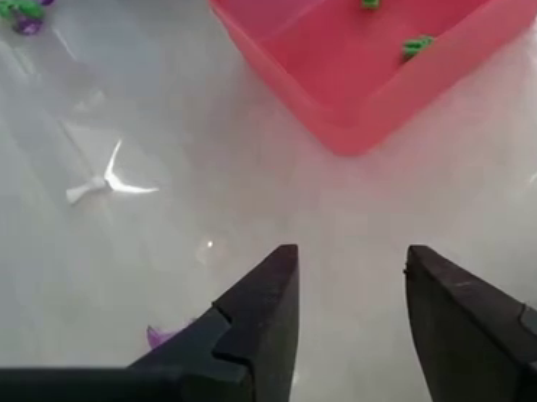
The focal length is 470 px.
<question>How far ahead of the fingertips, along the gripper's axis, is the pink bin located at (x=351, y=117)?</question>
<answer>Roughly 12.5 cm.</answer>
